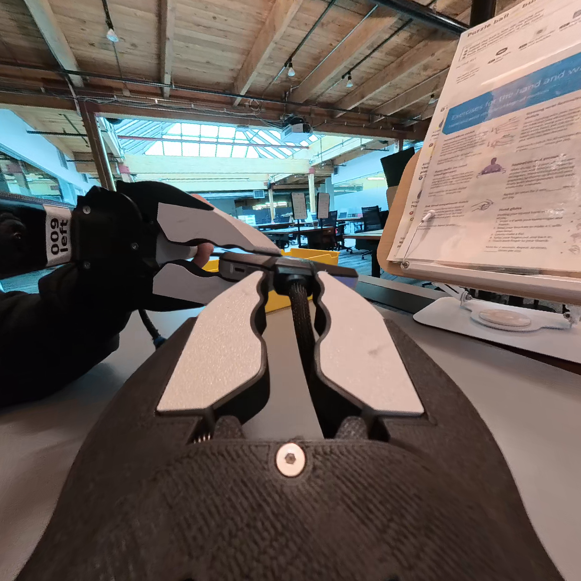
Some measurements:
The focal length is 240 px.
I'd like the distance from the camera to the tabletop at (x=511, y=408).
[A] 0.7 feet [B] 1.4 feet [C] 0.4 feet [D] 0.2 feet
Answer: A
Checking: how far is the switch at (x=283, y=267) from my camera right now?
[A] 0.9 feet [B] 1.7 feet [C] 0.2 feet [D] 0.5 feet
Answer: D
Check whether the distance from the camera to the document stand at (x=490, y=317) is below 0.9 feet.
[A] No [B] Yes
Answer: A
